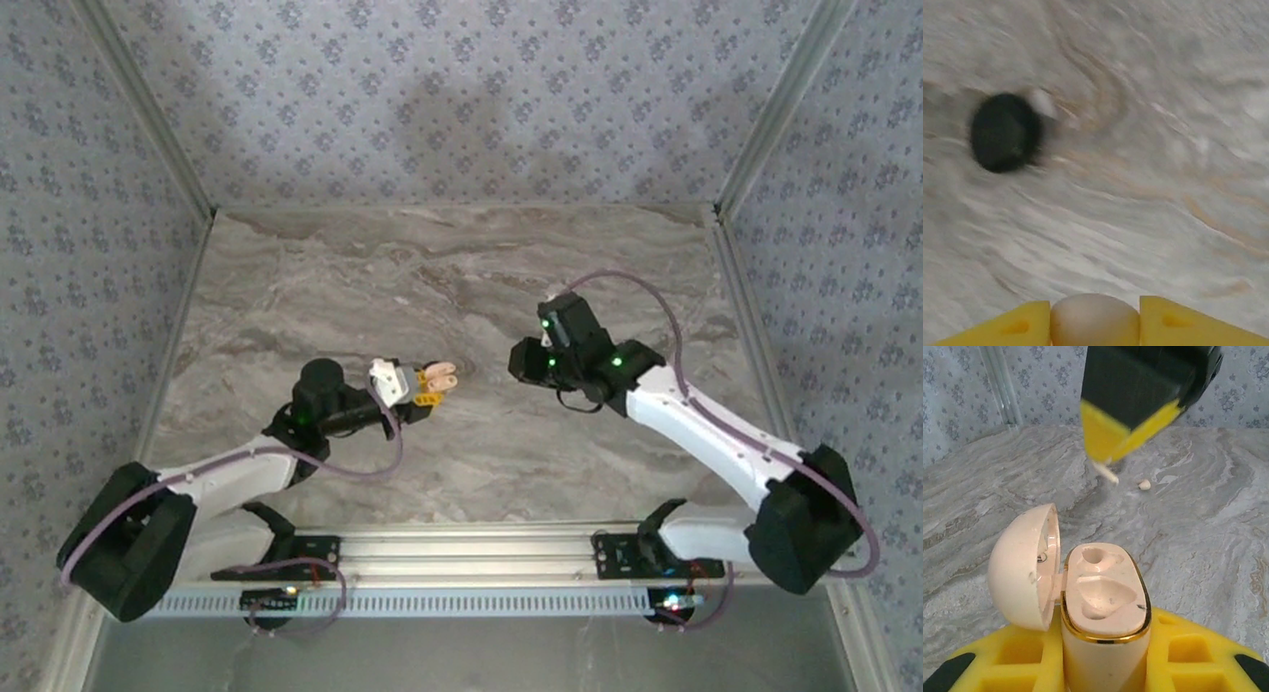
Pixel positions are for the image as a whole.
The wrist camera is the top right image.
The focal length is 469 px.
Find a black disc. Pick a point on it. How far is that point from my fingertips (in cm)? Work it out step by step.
Where the fingertips would meet: pixel (1096, 324), depth ≈ 9.4 cm
Black disc: pixel (1005, 132), depth ≈ 27.5 cm
Forward = object depth - fingertip depth = 27.5 - 9.4 = 18.1 cm
Right of the fingertips ≈ -5.2 cm
Down from the fingertips ≈ -4.4 cm
Straight-line distance = sqrt(forward^2 + right^2 + down^2) = sqrt(18.1^2 + (-5.2)^2 + (-4.4)^2) = 19.3 cm
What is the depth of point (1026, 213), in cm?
28.7
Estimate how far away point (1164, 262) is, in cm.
24.3
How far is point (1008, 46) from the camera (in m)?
0.303
